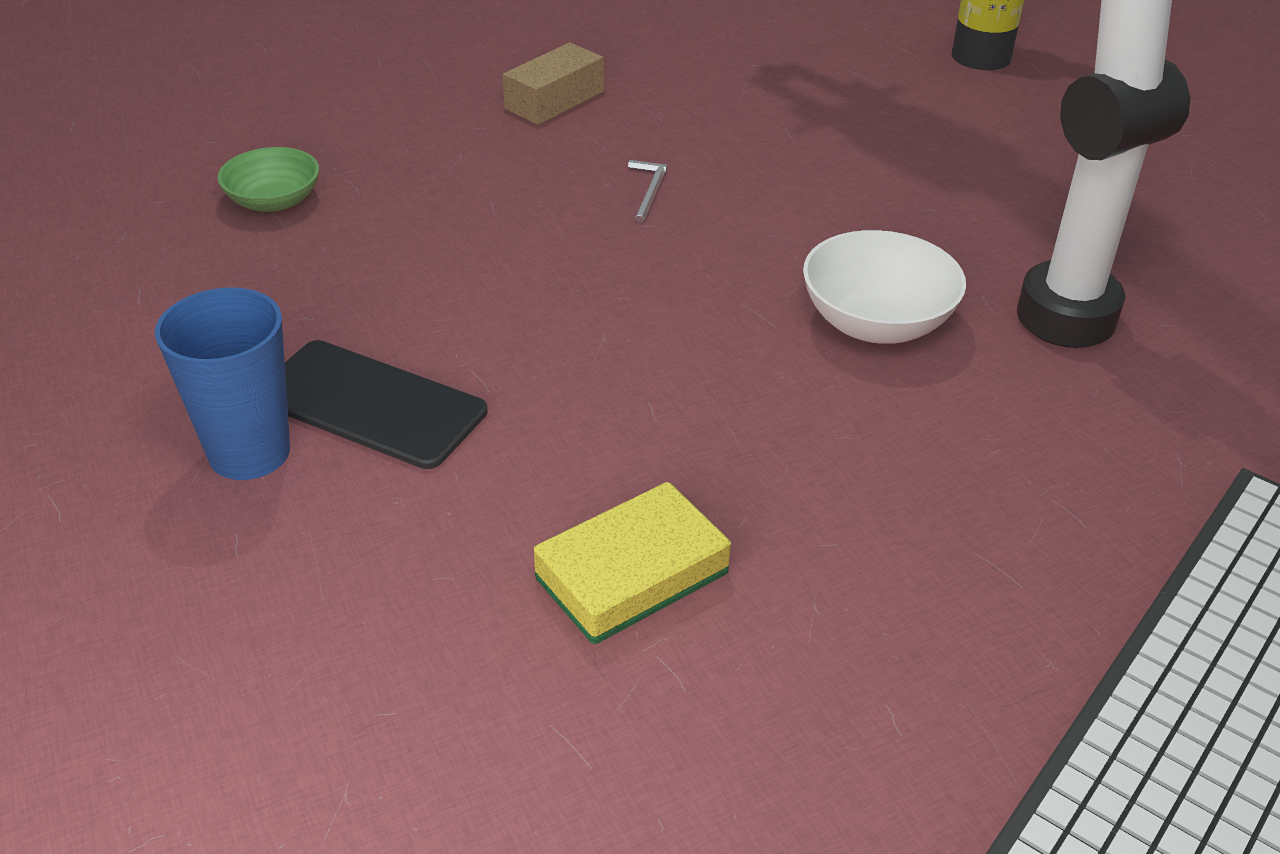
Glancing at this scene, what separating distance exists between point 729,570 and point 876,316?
288 mm

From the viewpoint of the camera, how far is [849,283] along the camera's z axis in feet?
3.452

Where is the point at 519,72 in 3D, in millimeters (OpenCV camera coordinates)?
(-111, -328, 1249)

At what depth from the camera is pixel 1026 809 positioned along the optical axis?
0.697 metres

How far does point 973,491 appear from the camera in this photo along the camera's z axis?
2.933ft

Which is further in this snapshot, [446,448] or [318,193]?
[318,193]

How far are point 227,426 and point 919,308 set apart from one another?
517 millimetres

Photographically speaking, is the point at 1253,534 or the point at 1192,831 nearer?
the point at 1192,831

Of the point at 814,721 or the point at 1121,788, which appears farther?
the point at 814,721

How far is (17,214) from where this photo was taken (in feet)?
3.692

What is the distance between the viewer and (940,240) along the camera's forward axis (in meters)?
1.117

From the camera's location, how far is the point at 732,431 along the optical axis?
0.935 metres

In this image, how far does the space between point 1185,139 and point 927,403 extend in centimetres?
48.5

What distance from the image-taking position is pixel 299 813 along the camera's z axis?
0.705m

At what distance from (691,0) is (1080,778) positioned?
3.299 feet

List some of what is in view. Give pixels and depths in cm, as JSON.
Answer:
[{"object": "cup", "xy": [234, 386], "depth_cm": 83.0}, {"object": "phone", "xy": [379, 404], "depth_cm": 93.8}]

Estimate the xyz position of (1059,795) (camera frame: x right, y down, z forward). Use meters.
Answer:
(0.218, 0.191, 0.700)

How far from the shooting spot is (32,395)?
952mm
